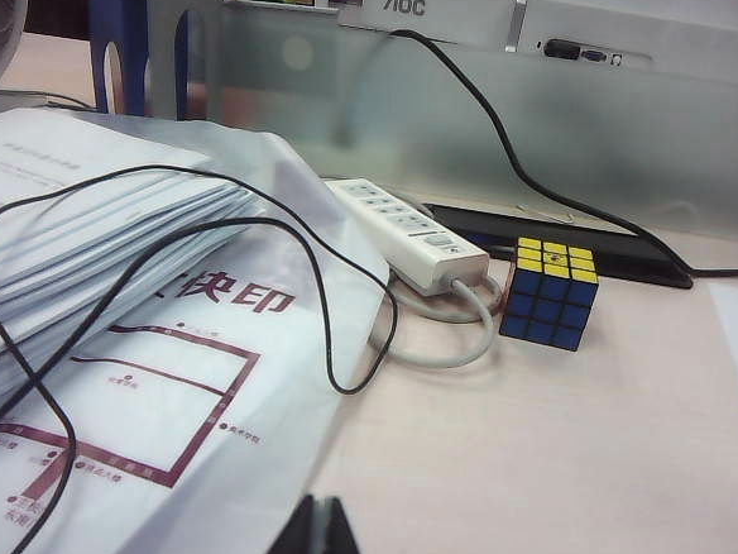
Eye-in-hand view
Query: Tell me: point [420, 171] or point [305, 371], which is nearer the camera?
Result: Point [305, 371]
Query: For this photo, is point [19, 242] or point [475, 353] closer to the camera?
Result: Point [19, 242]
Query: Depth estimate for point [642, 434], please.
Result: Approximately 351 millimeters
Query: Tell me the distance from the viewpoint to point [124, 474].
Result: Approximately 252 millimeters
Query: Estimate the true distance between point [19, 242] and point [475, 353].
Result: Approximately 273 millimeters
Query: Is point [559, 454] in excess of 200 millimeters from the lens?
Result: Yes
